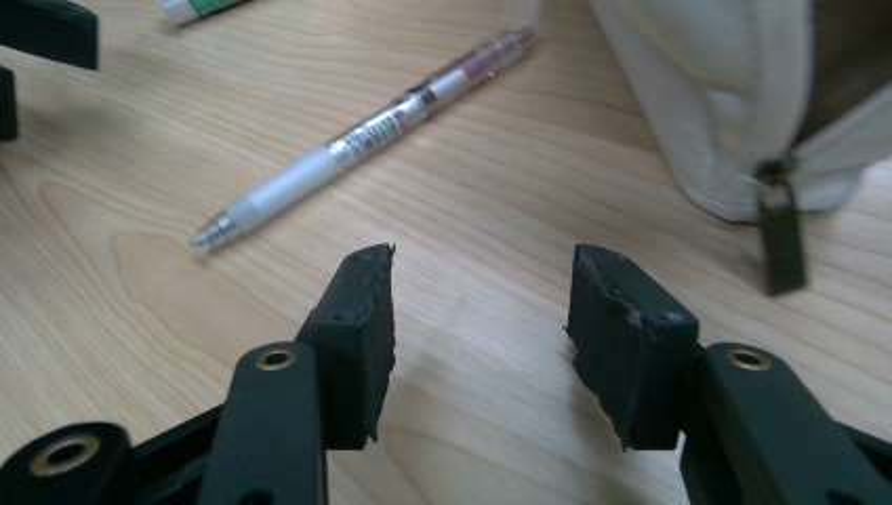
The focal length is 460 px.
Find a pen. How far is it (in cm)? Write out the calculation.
Location: (373, 133)
Edges: (195, 245), (533, 32)
Apparent span = sqrt((533 - 195)^2 + (245 - 32)^2) = 400 px
True span ≈ 14.9 cm
Depth = focal length * true span / apparent span = 460 * 14.9 / 400 = 17.1 cm
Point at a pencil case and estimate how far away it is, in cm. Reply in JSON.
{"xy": [760, 74], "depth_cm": 8.2}
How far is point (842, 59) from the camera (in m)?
0.089
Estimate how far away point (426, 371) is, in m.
0.116
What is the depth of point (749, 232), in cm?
12.1
